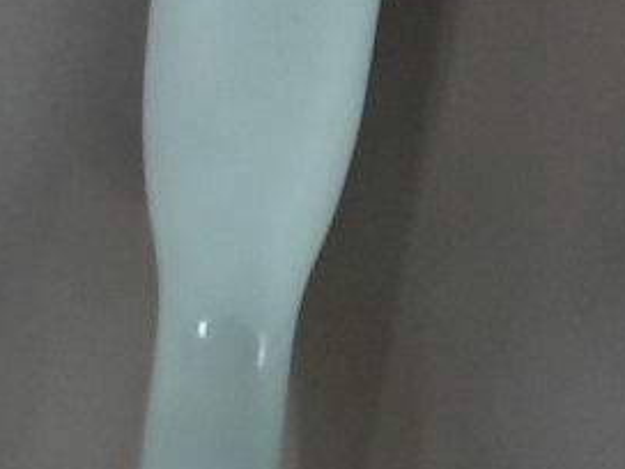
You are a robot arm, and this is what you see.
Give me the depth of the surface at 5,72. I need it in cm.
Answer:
About 22.8 cm.
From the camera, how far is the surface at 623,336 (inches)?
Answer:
About 9.4 in.
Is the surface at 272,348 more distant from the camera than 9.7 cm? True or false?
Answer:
True.
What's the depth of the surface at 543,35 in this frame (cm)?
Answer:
About 23.2 cm.
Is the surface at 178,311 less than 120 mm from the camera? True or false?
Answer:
False.
